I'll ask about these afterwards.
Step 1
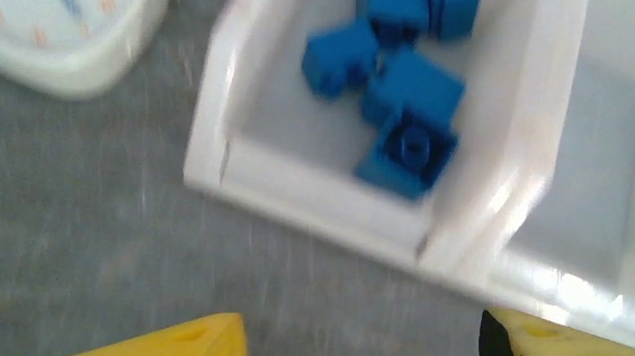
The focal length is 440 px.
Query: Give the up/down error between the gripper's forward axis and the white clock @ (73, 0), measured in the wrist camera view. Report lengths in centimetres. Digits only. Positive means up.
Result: 5.5
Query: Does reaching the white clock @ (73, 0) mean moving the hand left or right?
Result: left
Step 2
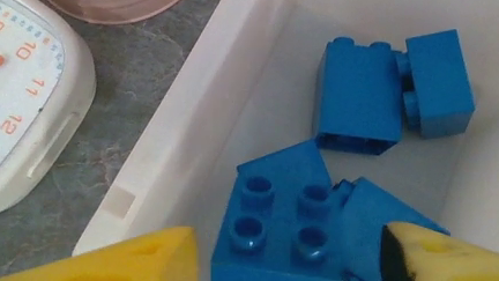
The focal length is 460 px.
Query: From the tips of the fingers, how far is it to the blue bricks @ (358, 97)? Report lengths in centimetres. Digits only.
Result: 9.5
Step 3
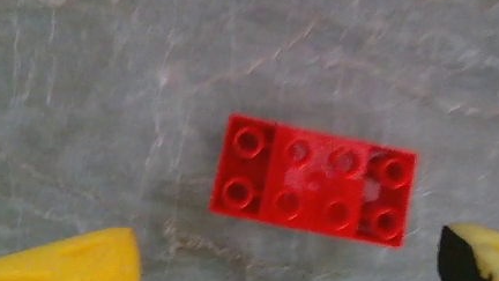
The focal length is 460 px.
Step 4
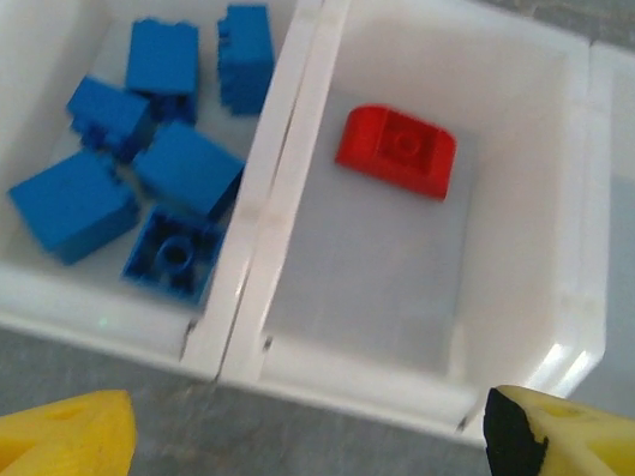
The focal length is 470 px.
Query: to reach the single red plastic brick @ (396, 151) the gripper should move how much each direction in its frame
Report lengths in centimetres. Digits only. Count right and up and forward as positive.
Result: [4.7, 0.7, 16.8]
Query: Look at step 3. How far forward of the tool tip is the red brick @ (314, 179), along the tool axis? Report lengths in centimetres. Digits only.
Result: 4.8
